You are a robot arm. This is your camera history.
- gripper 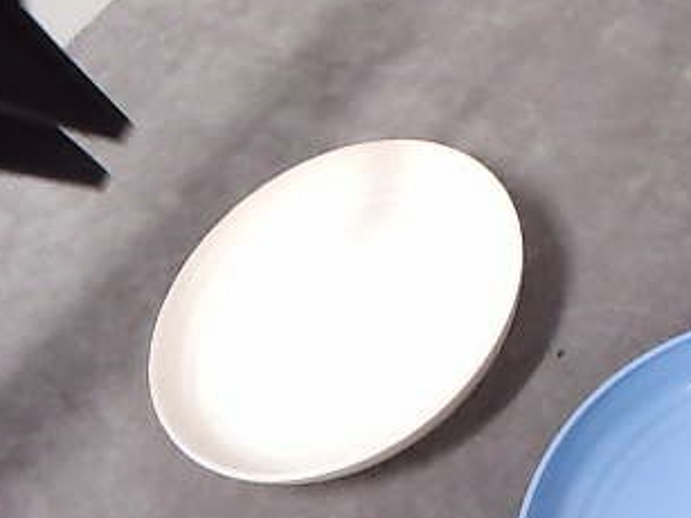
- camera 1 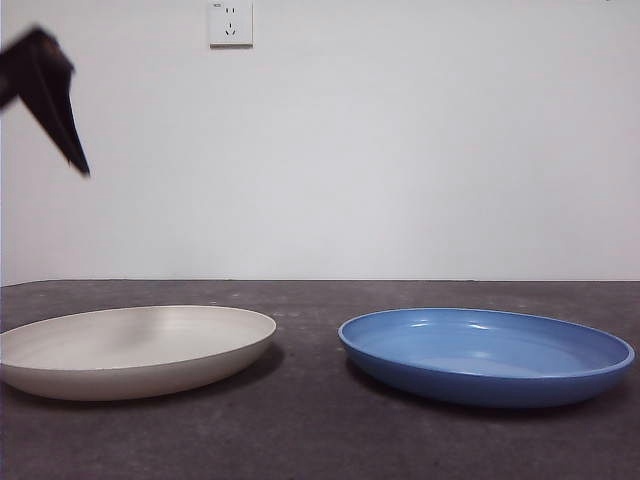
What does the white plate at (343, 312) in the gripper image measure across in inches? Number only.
7.7
